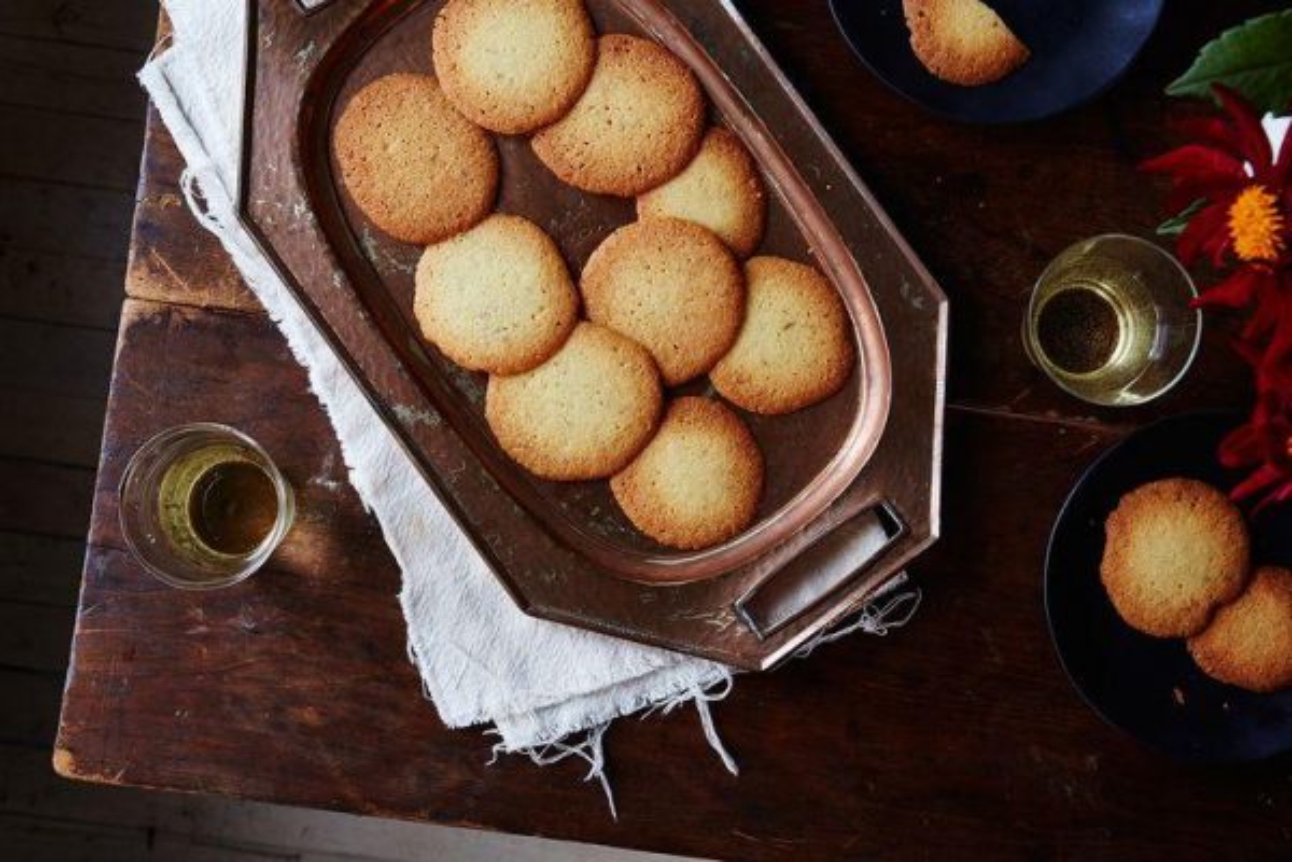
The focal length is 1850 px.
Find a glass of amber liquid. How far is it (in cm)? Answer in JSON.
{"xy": [1114, 322], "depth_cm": 77.0}
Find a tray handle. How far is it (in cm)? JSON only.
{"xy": [821, 569], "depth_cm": 74.9}
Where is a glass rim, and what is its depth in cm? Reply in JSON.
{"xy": [1187, 285], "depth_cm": 74.5}
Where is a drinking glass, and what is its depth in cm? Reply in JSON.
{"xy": [203, 505], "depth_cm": 76.6}
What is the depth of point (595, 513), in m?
0.748
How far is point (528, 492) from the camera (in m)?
0.742
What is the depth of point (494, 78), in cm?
72.8
